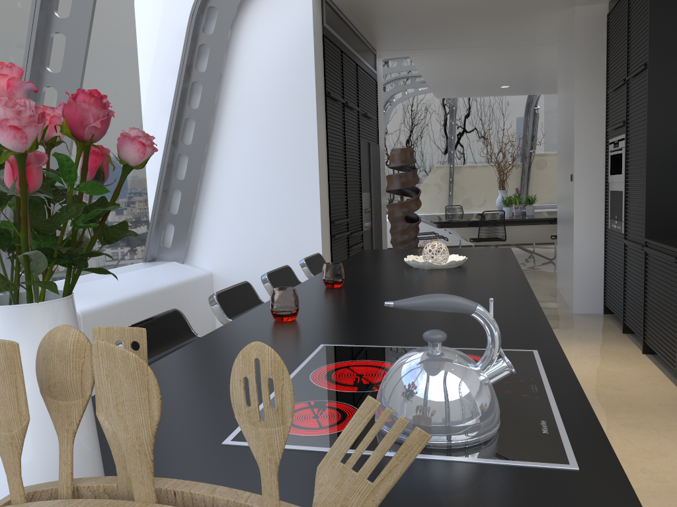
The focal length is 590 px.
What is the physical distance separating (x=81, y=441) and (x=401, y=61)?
8673 mm

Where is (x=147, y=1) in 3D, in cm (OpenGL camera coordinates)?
(-132, 174, -405)

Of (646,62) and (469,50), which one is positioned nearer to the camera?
(646,62)

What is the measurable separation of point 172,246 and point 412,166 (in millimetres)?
4123

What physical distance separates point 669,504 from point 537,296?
4.54 m

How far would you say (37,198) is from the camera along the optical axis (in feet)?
2.40

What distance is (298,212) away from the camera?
4727 mm

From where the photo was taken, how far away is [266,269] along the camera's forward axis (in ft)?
15.9

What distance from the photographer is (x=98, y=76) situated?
3.79 m

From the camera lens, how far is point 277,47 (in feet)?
15.2

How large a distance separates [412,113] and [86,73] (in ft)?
29.6

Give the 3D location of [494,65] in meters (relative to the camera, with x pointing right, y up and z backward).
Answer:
(2.12, 2.56, -7.94)

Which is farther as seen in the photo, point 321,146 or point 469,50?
point 469,50

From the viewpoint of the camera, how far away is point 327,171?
489 centimetres

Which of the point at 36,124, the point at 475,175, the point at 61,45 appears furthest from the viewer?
the point at 475,175

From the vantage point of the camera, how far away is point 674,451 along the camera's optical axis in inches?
109

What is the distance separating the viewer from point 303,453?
940 millimetres

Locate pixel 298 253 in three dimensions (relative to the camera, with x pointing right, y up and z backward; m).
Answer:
(-0.33, 0.00, -4.77)

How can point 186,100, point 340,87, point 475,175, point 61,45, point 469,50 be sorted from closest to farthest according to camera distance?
point 61,45
point 186,100
point 340,87
point 469,50
point 475,175

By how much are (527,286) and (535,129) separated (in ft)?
33.8

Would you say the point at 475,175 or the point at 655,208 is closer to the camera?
the point at 655,208

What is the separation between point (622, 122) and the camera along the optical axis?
480 centimetres

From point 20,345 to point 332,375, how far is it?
715 mm
